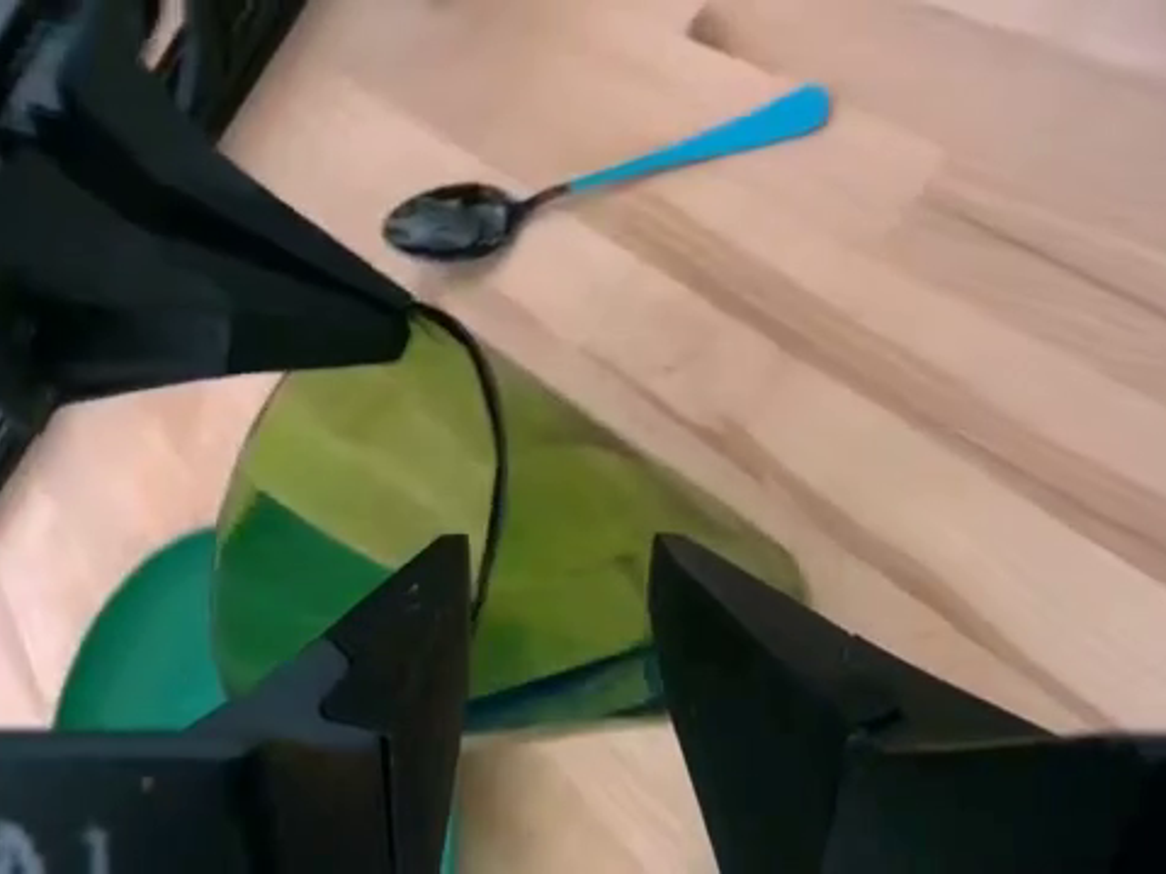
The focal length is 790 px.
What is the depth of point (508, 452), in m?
0.144
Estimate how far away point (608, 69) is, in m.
0.364
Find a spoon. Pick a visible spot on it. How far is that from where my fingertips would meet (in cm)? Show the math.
Where the fingertips would meet: at (567, 582), depth ≈ 11.0 cm
Spoon: at (453, 222), depth ≈ 36.3 cm
Forward = object depth - fingertip depth = 36.3 - 11.0 = 25.3 cm
Right of the fingertips ≈ -2.9 cm
Down from the fingertips ≈ -12.2 cm
Distance = sqrt(forward^2 + right^2 + down^2) = sqrt(25.3^2 + (-2.9)^2 + (-12.2)^2) = 28.2 cm
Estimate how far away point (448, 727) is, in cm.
8.3
